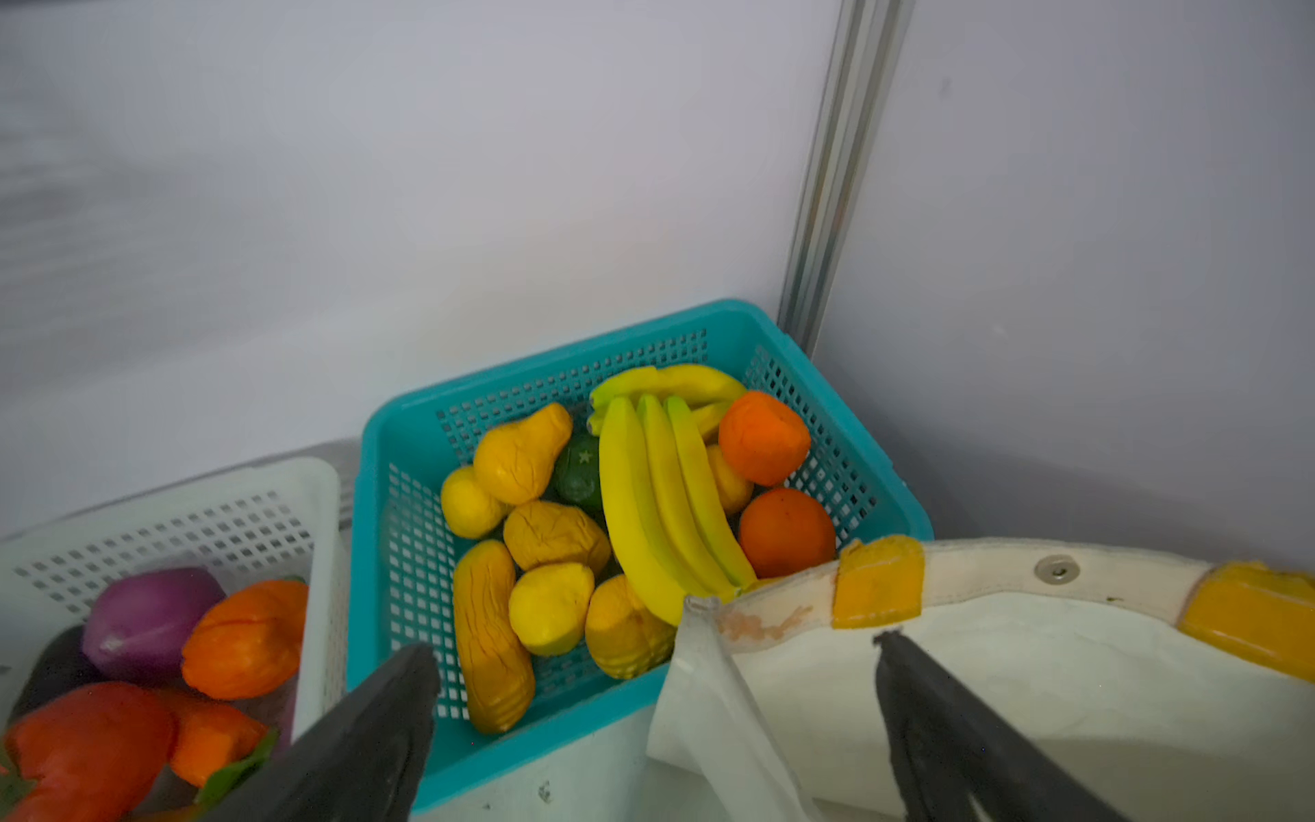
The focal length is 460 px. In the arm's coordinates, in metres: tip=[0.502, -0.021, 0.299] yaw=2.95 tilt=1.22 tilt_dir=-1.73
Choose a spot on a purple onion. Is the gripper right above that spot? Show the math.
Purple onion: at (148, 612)
Where the gripper would land: (676, 793)
Offset right in the picture ≈ -0.341 m
Offset up in the picture ≈ 0.085 m
Picture right, in the arm's axes = (cos(yaw), sin(yaw)) = (cos(2.95), sin(2.95)) = (-0.982, 0.190)
Picture up, in the arm's axes = (-sin(yaw), cos(yaw)) = (-0.190, -0.982)
Move = offset right × picture right + offset up × picture up = -0.341 × (-0.982, 0.190) + 0.085 × (-0.190, -0.982) = (0.319, -0.148) m
New position = tip + move = (0.502, -0.021) + (0.319, -0.148) = (0.821, -0.169) m
Length of the move = √(0.319² + (-0.148)²) = 0.352 m
Lined up (within 0.02 m)? 0.352 ≥ 0.02, so no
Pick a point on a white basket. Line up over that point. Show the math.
White basket: at (248, 523)
Where the gripper would land: (676, 793)
Offset right in the picture ≈ -0.314 m
Offset up in the picture ≈ 0.146 m
Picture right, in the arm's axes = (cos(yaw), sin(yaw)) = (cos(2.95), sin(2.95)) = (-0.982, 0.190)
Picture up, in the arm's axes = (-sin(yaw), cos(yaw)) = (-0.190, -0.982)
Move = offset right × picture right + offset up × picture up = -0.314 × (-0.982, 0.190) + 0.146 × (-0.190, -0.982) = (0.281, -0.203) m
New position = tip + move = (0.502, -0.021) + (0.281, -0.203) = (0.783, -0.224) m
Length of the move = √(0.281² + (-0.203)²) = 0.347 m
Lined up before moving (within 0.02 m)? 0.347 ≥ 0.02, so no
